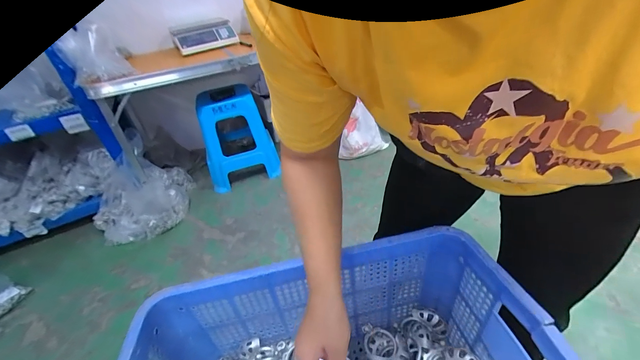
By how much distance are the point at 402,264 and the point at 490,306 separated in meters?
0.137

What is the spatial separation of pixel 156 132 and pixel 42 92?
19.25 inches

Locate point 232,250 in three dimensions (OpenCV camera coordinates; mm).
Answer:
(-359, 292, 1181)

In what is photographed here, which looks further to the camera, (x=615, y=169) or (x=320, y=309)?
(x=320, y=309)

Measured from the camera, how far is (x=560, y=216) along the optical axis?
1.500 feet

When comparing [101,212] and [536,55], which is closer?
[536,55]

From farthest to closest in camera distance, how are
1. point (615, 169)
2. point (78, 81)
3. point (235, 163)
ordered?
point (235, 163) → point (78, 81) → point (615, 169)

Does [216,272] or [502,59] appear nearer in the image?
[502,59]

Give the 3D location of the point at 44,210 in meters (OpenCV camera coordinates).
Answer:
(-0.969, 0.106, 1.009)

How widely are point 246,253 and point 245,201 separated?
0.310 m

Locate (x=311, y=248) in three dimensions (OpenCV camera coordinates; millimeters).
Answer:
(-11, 86, 362)

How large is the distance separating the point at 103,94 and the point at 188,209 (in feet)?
1.917

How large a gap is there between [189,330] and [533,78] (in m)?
0.573

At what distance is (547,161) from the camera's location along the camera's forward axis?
211 mm

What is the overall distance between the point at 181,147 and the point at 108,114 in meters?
0.579

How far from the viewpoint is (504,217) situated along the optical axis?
52.7cm

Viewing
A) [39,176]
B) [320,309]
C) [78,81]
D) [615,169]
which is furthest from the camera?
[39,176]

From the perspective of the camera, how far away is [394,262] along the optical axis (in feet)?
1.611

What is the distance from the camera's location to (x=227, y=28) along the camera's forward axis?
1284mm

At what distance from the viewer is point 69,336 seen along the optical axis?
918 mm

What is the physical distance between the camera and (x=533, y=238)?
0.485 meters

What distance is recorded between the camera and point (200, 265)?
111.3cm

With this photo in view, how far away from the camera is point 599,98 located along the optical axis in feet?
0.525
